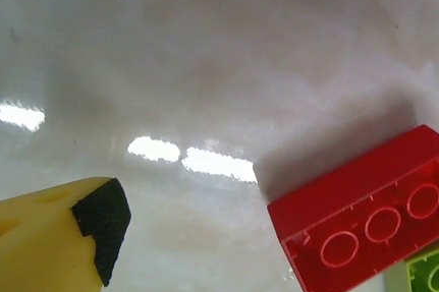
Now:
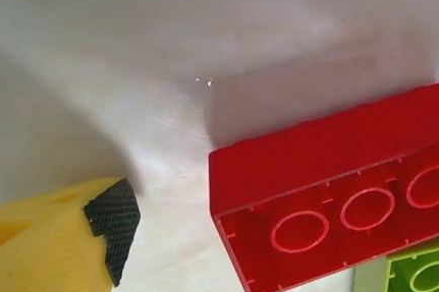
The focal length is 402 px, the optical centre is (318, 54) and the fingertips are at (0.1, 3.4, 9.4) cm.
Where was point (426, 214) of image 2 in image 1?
[425, 223]
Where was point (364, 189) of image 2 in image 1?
[377, 210]
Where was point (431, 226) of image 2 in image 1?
[431, 232]
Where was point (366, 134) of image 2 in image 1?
[371, 171]
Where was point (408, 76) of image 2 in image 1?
[394, 128]
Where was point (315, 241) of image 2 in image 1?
[351, 255]
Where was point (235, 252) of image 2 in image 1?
[299, 270]
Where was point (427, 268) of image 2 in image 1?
[438, 269]
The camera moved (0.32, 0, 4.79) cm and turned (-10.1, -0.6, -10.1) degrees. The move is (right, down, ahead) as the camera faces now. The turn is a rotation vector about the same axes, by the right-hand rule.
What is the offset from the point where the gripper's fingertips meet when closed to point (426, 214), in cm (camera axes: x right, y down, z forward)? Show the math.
In image 1: (425, 223)
Lens distortion: small
Without the rotation = (425, 223) rotated by (10.1, 0.6, 10.1) degrees = (400, 160)
Shift in y = 160 - 214 = -54 px
Pixels from centre = 160 - 54 = 106 px
Depth = (focal length * move down - pixels from centre * move ahead) / shift = (402 * 0 - 106 * 4.79) / (-54) = (0 - 507.74) / (-54) = -507.74 / (-54) = 9.4 cm
Right of the camera = (x - centre x) * depth / focal length = (426 - 318) * 9.4 / 402 = 2.5 cm
Down from the camera = (y - centre y) * depth / focal length = (214 - 54) * 9.4 / 402 = 3.7 cm
From the fingertips = (right, down, depth) - fingertips = (2.5, 3.7, 9.4) - (0.1, 3.4, 9.4) = (2.4, 0.3, 0.0) cm
Is that point where the fingertips would close? maybe
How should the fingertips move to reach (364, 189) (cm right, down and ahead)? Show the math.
In image 1: (377, 210)
Lens distortion: small
Without the rotation = (377, 210) rotated by (10.1, 0.6, 10.1) degrees = (357, 141)
Shift in y = 141 - 189 = -48 px
Pixels from centre = 141 - 54 = 87 px
Depth = (focal length * move down - pixels from centre * move ahead) / shift = (402 * 0 - 87 * 4.79) / (-48) = (0 - 416.73) / (-48) = -416.73 / (-48) = 8.7 cm
Right of the camera = (x - centre x) * depth / focal length = (364 - 318) * 8.7 / 402 = 1.0 cm
Down from the camera = (y - centre y) * depth / focal length = (189 - 54) * 8.7 / 402 = 2.9 cm
From the fingertips = (right, down, depth) - fingertips = (1.0, 2.9, 8.7) - (0.1, 3.4, 9.4) = (0.9, -0.5, -0.7) cm
Is that point where the fingertips would close? yes
